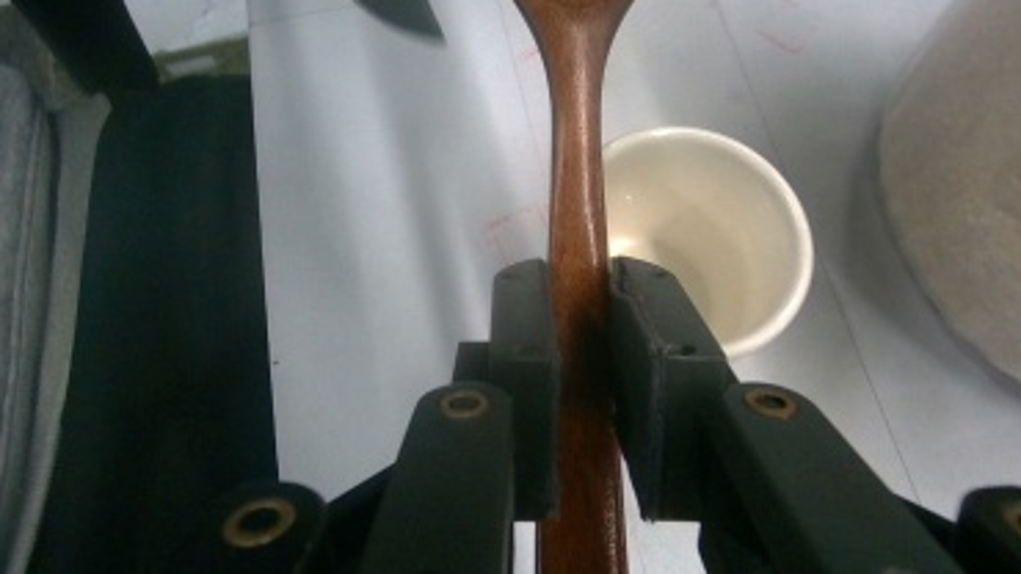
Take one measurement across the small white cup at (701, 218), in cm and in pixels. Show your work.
True size ≈ 6.1 cm
Endpoints: (613, 142), (801, 304)
Size in the image = sqrt((801 - 613)^2 + (304 - 142)^2) = 248 px
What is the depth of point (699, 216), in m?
0.18
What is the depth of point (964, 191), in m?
0.17
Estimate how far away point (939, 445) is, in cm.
19.7
